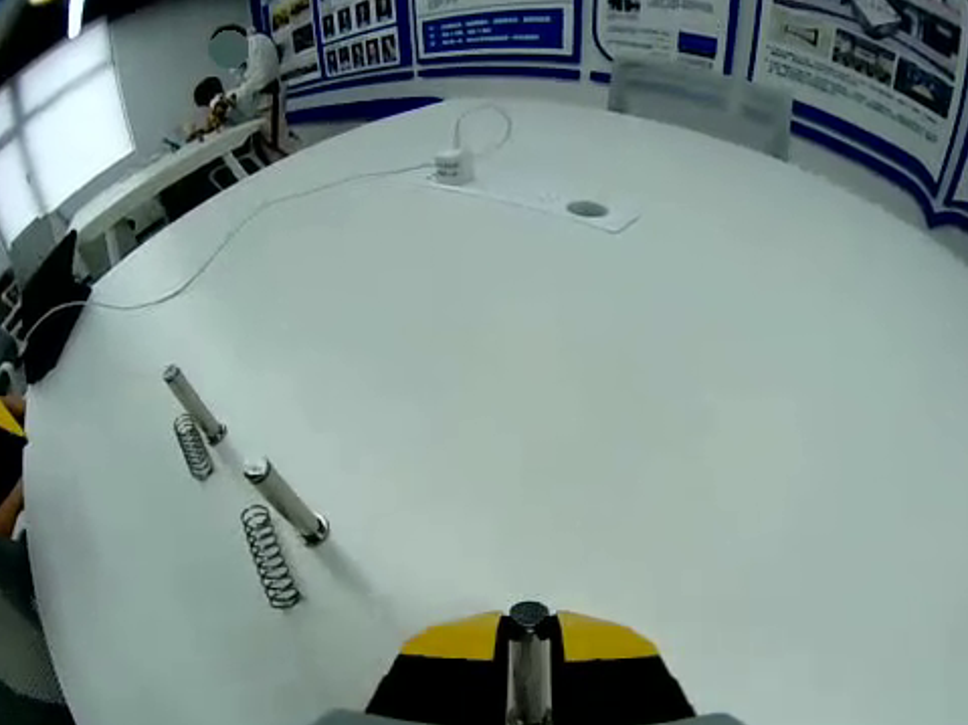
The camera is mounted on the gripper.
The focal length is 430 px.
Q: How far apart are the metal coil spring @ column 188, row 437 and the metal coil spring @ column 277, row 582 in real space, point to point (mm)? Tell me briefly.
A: approx 122 millimetres
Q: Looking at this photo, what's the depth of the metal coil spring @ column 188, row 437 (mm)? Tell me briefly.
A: Around 203 millimetres.
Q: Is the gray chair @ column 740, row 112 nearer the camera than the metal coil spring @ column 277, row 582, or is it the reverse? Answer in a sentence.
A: Pretty sure it's the metal coil spring.
